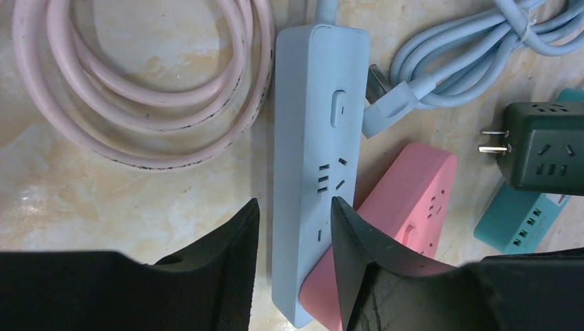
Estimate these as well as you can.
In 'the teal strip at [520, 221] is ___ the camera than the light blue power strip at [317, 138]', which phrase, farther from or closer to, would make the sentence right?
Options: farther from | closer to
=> farther from
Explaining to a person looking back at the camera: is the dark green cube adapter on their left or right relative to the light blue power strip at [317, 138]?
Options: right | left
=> left
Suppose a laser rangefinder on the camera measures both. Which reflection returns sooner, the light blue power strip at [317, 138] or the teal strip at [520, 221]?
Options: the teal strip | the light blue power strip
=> the light blue power strip
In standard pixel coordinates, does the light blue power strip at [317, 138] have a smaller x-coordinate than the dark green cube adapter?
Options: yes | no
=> yes
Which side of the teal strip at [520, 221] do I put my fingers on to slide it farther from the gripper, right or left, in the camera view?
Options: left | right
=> left
